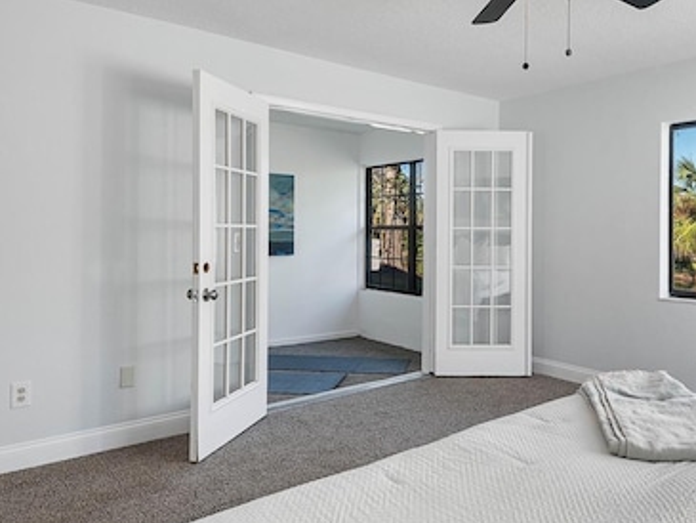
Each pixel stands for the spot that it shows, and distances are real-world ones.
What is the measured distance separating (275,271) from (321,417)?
267cm

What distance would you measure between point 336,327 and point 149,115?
12.4ft

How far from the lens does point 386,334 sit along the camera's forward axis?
6.30 metres

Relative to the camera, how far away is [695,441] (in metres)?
1.48

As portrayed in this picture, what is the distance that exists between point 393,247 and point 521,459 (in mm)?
4943

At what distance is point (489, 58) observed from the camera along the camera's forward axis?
374cm

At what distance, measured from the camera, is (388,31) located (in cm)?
332

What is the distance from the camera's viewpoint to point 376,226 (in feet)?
21.7

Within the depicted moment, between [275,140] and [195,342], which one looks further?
[275,140]

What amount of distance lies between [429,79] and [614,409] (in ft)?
10.7

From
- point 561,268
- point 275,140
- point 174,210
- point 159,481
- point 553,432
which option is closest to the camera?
point 553,432

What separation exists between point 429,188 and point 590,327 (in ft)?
5.65

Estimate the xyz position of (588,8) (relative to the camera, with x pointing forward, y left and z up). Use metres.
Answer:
(2.80, -1.29, 1.35)

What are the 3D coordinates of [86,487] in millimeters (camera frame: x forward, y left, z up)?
(2867, 1192, -1039)

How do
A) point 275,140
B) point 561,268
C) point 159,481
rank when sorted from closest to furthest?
point 159,481, point 561,268, point 275,140

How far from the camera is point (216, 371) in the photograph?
3.37 m

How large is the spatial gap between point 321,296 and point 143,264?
3250mm

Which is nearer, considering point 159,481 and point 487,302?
point 159,481

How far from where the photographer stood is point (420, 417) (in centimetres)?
372

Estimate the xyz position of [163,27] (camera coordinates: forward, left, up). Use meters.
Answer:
(3.37, 1.07, 1.38)

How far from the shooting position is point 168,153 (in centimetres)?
344

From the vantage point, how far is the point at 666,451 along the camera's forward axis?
4.78ft
